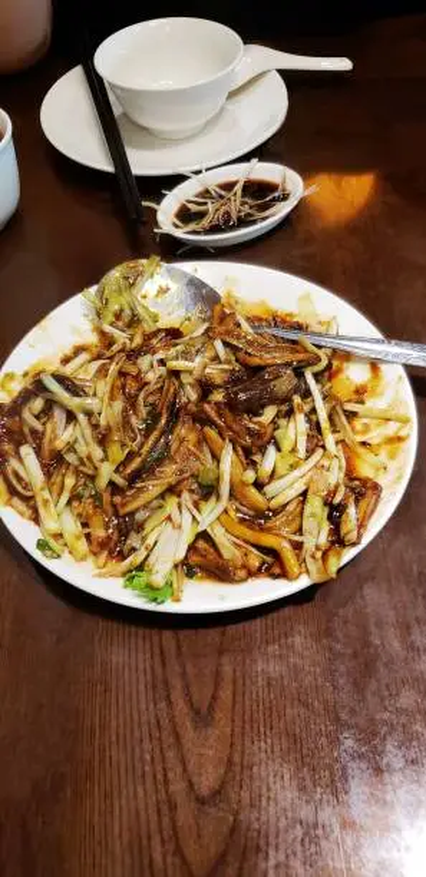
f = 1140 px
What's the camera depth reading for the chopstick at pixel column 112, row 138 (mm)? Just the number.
740
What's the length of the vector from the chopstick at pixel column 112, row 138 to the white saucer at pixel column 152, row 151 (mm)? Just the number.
42
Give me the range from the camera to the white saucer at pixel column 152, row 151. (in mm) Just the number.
774
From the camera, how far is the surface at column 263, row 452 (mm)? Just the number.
589
